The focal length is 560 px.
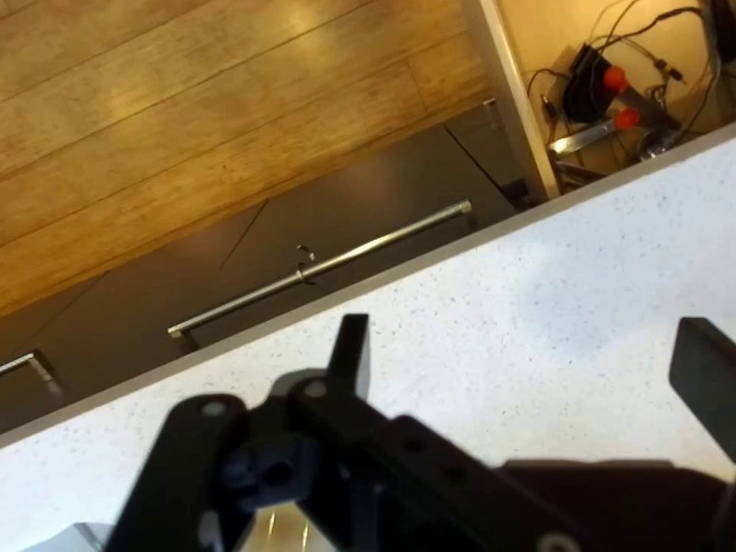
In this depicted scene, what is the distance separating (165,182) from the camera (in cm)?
135.5

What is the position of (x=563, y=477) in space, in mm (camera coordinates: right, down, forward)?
(33, 34, 92)

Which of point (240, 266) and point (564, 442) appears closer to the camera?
point (564, 442)

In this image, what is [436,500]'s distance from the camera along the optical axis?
0.080 m

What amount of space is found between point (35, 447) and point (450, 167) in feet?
1.925

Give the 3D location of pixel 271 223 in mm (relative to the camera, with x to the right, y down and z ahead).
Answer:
(-164, -90, 986)

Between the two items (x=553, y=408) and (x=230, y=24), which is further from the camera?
(x=230, y=24)

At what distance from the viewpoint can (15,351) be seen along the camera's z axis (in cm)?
94.0

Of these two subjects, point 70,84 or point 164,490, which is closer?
point 164,490

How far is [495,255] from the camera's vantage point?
0.483 metres

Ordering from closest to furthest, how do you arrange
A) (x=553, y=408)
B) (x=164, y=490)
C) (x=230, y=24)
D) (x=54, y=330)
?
(x=164, y=490)
(x=553, y=408)
(x=54, y=330)
(x=230, y=24)

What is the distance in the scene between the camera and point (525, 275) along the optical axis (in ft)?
1.607

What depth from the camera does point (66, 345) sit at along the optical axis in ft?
2.716

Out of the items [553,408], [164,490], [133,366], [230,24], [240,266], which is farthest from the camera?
[230,24]

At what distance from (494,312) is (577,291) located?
3.04 inches

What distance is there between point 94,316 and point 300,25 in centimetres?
72.9

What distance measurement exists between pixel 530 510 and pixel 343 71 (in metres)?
1.281

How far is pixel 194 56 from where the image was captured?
1.252 meters

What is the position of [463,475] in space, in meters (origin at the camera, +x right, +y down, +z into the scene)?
(0.015, 0.031, 0.085)

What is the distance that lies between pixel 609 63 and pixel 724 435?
20.06 inches

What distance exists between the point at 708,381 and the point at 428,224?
42.0 cm

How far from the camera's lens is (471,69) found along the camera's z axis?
124.5 cm

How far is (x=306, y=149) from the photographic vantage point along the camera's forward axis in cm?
132.2
